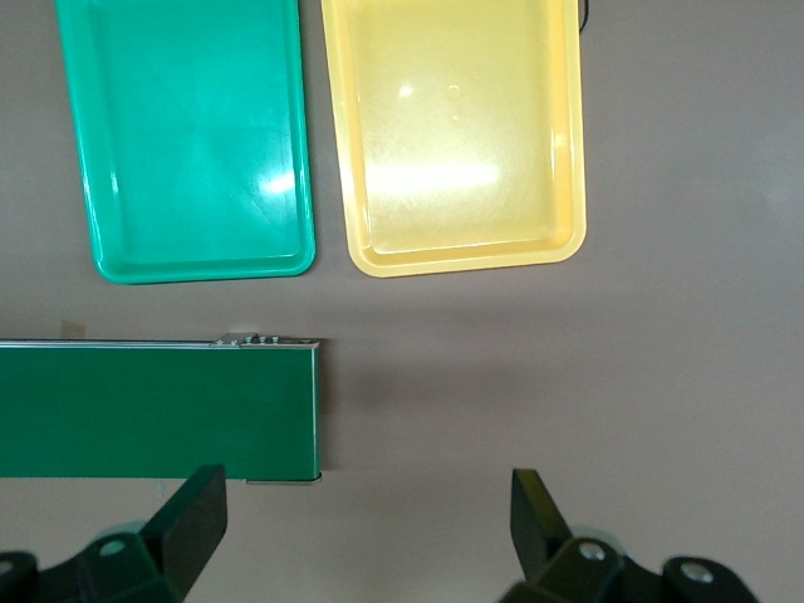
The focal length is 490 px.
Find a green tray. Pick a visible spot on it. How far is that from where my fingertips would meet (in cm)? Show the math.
Where the fingertips would meet: at (373, 480), depth ≈ 16.4 cm
Green tray: at (185, 87), depth ≈ 54.1 cm
Forward = object depth - fingertip depth = 54.1 - 16.4 = 37.7 cm
Right of the fingertips ≈ -23.6 cm
Down from the fingertips ≈ -30.3 cm
Total distance = √(forward² + right² + down²) = √(37.7² + (-23.6)² + (-30.3)²) = 53.8 cm
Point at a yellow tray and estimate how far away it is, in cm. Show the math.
Position in the image: (456, 93)
Opposite edges: (337, 139), (580, 129)
Span in the image = √((580 - 337)² + (139 - 129)²) = 243 px
True span ≈ 26.4 cm
Depth = focal length × true span / span in the image = 490 × 26.4 / 243 = 53.2 cm
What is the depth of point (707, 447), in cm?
60.0
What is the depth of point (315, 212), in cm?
56.1
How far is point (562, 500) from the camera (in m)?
0.61
